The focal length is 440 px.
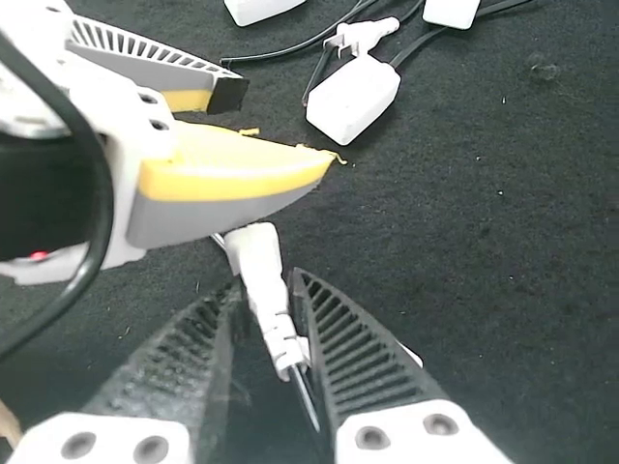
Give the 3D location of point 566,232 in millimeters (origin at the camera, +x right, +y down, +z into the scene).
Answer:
(126, 3, 212)

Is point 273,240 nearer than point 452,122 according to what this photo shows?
Yes

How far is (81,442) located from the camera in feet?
0.240

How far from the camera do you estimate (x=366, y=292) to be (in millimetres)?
201

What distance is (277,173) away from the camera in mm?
112

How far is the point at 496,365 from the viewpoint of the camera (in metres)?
0.185

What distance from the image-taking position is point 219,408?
0.090m

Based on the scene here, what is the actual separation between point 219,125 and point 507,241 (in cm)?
16.1

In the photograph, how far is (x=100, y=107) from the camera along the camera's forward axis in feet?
0.276

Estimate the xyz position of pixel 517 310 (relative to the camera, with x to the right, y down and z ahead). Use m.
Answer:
(0.095, 0.038, 0.196)

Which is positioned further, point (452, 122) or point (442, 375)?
point (452, 122)

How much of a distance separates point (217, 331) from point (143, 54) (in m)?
0.084

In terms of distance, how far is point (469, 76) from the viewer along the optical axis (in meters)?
0.259

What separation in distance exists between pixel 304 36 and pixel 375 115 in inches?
3.15

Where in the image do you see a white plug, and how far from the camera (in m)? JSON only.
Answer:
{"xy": [259, 253], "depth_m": 0.126}

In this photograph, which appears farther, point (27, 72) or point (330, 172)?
point (330, 172)

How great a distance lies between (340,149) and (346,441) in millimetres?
181

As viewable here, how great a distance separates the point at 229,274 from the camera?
0.205m
